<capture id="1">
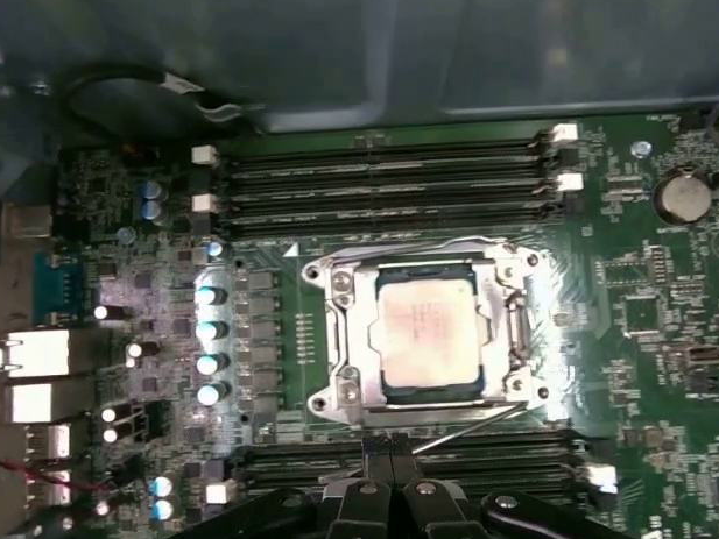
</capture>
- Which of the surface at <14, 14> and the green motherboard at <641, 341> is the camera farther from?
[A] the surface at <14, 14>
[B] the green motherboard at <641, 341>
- B
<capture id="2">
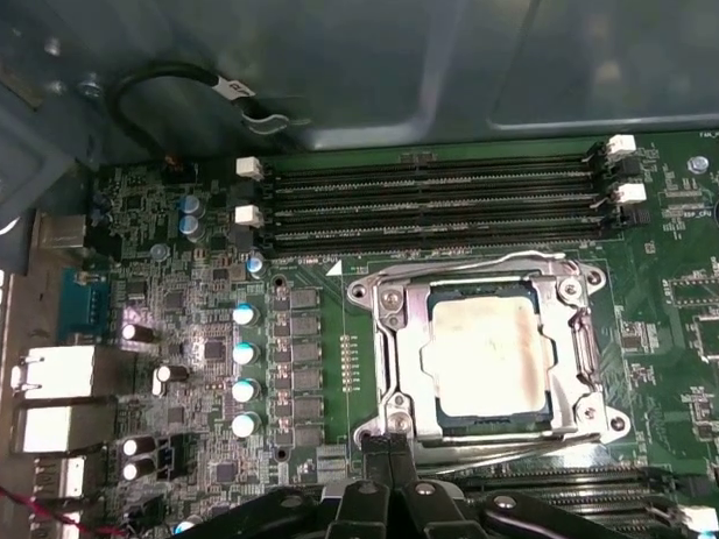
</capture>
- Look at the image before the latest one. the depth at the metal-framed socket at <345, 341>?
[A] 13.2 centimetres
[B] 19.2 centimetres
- B
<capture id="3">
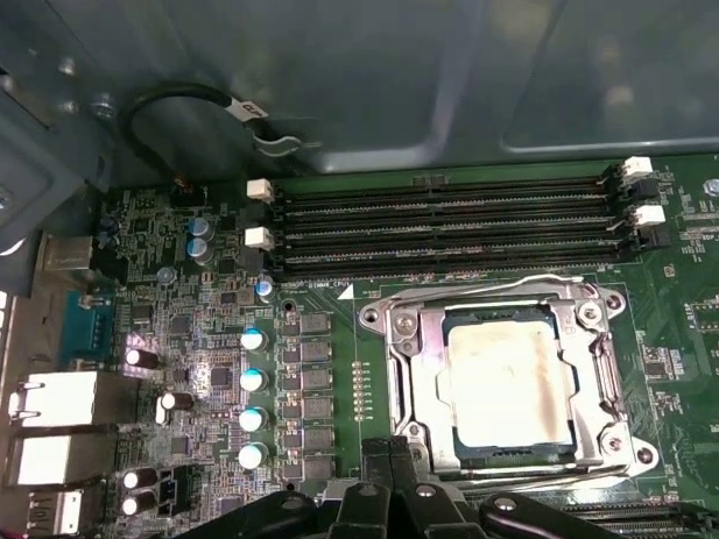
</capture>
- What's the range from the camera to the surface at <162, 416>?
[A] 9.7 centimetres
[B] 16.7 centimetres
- B
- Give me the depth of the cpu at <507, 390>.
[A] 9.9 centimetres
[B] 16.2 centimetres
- B
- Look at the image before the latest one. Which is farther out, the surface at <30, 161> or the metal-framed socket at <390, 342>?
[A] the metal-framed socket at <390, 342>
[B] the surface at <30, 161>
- A
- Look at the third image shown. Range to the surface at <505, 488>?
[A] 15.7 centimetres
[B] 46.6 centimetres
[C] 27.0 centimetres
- A
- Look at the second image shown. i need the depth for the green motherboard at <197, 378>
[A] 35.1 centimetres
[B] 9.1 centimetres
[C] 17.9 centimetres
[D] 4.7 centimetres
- C
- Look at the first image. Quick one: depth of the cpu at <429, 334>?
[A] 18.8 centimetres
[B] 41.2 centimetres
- A
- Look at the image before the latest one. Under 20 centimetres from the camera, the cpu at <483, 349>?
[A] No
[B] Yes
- B
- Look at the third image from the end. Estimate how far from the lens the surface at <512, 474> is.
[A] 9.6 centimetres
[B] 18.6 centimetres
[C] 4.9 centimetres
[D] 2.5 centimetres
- B
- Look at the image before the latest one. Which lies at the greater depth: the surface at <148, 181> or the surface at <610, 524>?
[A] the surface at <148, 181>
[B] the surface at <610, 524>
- A
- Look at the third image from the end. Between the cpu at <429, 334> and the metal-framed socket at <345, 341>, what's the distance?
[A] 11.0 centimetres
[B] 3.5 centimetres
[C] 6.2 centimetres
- B
